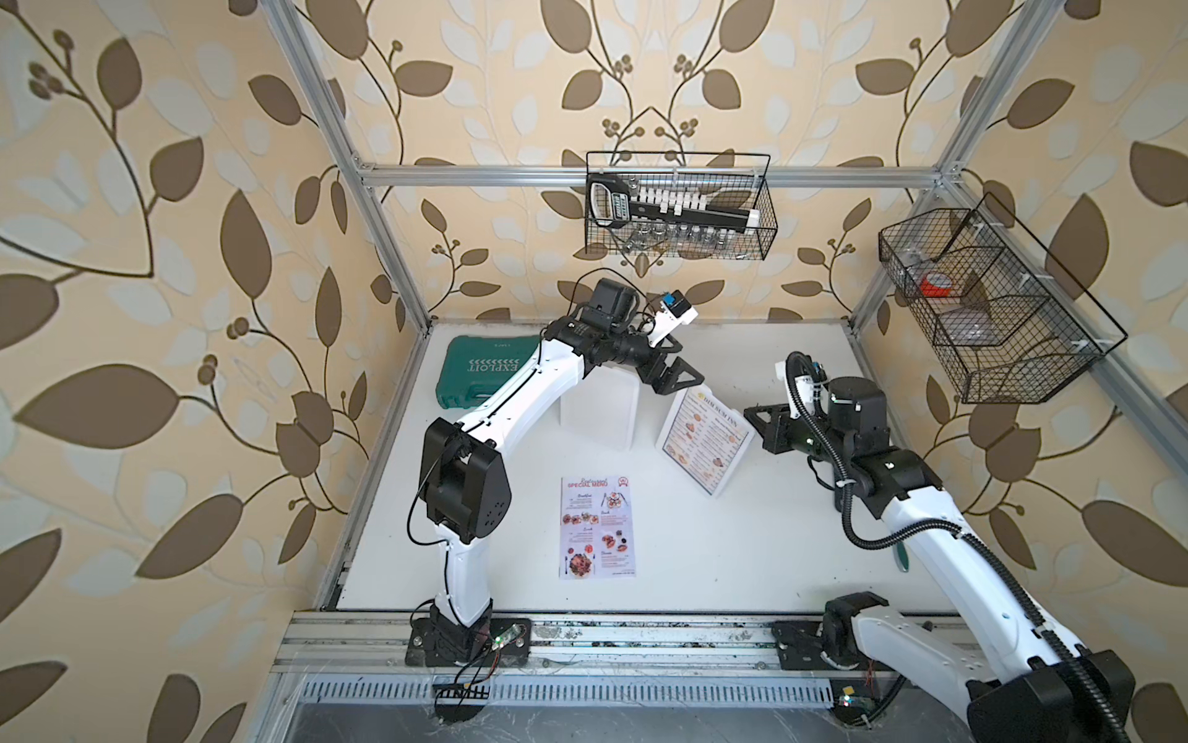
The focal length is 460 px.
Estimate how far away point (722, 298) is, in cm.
119.4
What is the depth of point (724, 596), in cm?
80.7
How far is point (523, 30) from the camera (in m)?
0.758
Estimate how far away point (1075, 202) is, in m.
0.677
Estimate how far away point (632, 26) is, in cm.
75.4
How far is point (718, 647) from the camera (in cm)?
75.8
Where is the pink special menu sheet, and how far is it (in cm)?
(597, 529), 88.1 cm
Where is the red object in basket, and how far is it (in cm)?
(934, 284), 81.9 cm
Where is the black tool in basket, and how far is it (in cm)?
(611, 199), 86.1 cm
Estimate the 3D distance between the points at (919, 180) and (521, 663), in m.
1.163
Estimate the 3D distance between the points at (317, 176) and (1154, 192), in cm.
128.2
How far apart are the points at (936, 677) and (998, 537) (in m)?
0.455
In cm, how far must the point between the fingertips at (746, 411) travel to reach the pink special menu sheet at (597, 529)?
36.6
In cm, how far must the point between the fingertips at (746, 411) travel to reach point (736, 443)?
7.0
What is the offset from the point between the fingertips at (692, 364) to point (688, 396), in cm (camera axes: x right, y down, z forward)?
0.5, 6.0, 6.7
